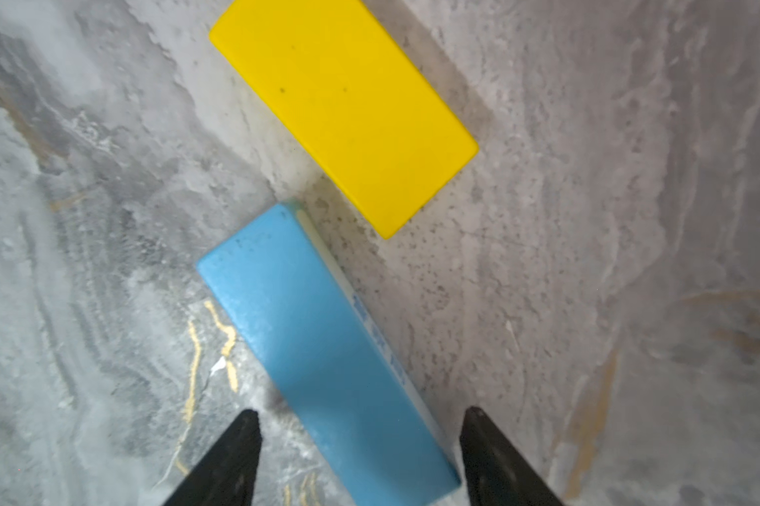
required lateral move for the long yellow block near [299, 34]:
Left
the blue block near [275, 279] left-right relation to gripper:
Left
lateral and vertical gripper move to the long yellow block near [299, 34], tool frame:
0.6 in left; 3.7 in up
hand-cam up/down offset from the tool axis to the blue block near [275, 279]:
1.7 in up
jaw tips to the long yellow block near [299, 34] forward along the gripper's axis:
0.9 in
